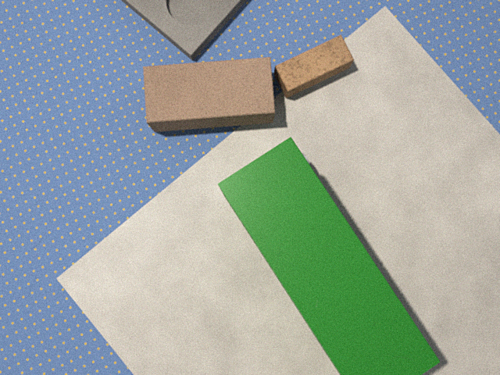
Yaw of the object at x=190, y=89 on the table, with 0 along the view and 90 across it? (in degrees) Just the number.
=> 84
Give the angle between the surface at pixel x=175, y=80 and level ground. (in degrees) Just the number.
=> 0
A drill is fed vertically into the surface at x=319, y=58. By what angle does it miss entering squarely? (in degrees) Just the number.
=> 0
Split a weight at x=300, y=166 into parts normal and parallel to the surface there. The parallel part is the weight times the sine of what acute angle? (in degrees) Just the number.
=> 0
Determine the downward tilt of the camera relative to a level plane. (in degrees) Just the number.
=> 85
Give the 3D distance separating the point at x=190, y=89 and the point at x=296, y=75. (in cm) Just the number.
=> 9.1
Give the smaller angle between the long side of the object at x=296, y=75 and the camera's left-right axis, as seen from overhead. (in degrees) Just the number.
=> 26
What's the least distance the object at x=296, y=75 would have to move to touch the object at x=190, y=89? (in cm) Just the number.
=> 0.4
